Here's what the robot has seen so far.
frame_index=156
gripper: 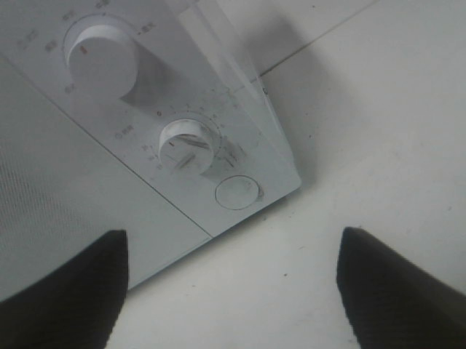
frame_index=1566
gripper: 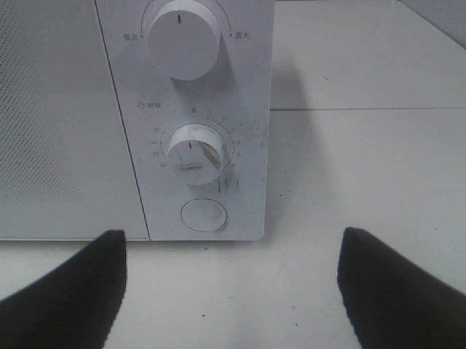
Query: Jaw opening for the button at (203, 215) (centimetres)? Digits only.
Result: 3.5
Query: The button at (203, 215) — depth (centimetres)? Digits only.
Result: 28.0
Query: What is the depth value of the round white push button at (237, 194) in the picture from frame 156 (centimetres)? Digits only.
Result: 28.9
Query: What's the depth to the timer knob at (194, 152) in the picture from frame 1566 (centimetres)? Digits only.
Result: 22.5
